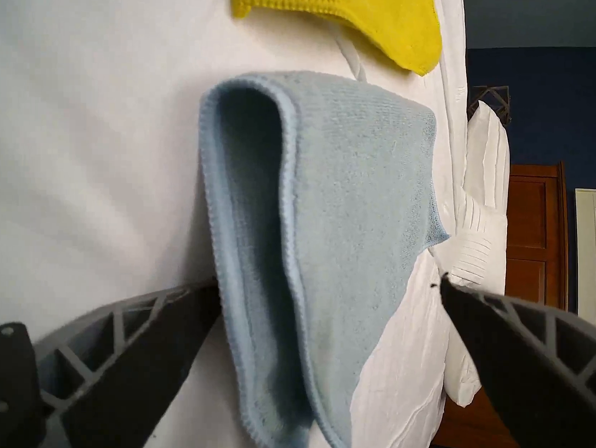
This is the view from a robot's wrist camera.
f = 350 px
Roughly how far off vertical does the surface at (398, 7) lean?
about 84 degrees
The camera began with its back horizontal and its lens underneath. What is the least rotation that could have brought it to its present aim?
about 60 degrees
